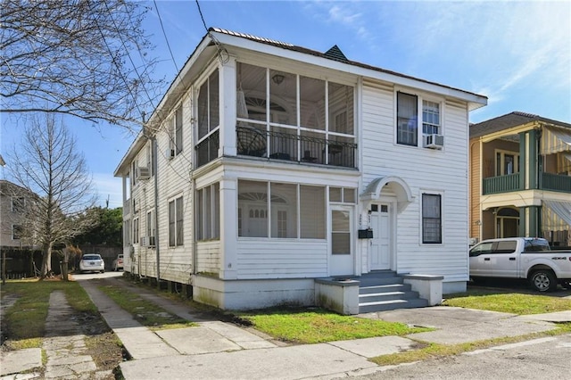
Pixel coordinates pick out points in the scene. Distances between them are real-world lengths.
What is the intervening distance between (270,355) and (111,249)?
35.7 m

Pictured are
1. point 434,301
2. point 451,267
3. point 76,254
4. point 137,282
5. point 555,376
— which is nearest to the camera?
point 555,376

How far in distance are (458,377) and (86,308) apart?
9541 mm

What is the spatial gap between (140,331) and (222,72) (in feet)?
20.0

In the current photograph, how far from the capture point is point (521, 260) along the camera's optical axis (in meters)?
15.2

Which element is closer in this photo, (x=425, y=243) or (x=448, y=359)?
(x=448, y=359)

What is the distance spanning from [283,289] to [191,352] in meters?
4.58

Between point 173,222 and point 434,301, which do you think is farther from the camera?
point 173,222

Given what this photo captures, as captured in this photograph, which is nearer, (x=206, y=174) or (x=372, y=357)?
(x=372, y=357)

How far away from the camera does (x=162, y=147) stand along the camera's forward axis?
17.8m

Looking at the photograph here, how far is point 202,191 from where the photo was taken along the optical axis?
42.1 feet

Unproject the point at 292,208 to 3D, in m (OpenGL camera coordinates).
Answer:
(0.18, -0.49, -12.27)

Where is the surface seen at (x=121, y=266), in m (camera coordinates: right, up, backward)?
(-12.44, -5.79, -35.06)

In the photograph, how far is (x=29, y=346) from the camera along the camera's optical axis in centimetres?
740

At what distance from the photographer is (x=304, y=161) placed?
41.2 feet

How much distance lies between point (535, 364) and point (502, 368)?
0.60m

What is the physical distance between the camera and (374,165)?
13.3 meters

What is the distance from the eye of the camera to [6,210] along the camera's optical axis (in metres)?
26.7

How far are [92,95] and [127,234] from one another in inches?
790

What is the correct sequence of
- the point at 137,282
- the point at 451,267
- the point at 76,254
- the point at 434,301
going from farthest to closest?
1. the point at 76,254
2. the point at 137,282
3. the point at 451,267
4. the point at 434,301

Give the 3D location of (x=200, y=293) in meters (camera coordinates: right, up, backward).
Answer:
(-2.30, -2.81, -12.48)

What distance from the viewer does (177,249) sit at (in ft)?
49.1

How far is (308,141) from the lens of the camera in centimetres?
1240
